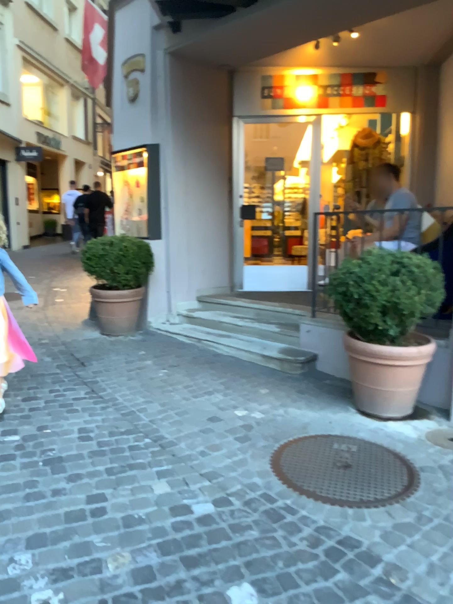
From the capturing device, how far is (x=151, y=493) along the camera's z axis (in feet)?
7.26

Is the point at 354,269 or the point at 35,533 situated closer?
the point at 35,533

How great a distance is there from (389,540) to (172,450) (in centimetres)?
115

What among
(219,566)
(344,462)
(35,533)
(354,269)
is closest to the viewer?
(219,566)

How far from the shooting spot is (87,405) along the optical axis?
3.18m

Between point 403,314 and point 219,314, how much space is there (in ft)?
7.60

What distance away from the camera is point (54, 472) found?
237 centimetres

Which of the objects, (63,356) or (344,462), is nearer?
(344,462)

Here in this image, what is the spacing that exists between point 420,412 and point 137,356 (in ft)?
7.60

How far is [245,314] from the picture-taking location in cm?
478

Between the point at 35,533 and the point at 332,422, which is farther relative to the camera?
the point at 332,422

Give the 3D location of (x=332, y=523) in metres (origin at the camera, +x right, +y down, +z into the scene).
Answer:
(0.44, 0.93, 2.03)

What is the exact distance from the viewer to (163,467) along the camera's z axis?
8.02 ft

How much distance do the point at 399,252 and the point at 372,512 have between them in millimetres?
1574

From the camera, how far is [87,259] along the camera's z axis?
4.80 meters

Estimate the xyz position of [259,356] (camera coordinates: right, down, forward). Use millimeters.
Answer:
(290, 519, 4242)

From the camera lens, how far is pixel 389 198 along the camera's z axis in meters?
4.70

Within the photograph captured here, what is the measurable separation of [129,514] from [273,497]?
0.63 meters

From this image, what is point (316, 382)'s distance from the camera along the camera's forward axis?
3732 millimetres

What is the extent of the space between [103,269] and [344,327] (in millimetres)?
2536

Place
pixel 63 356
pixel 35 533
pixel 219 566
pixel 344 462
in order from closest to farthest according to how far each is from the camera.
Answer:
pixel 219 566 → pixel 35 533 → pixel 344 462 → pixel 63 356

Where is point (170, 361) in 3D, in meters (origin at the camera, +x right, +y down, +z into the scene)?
(-0.47, 0.55, 4.20)

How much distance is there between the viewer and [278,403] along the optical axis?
3316 millimetres
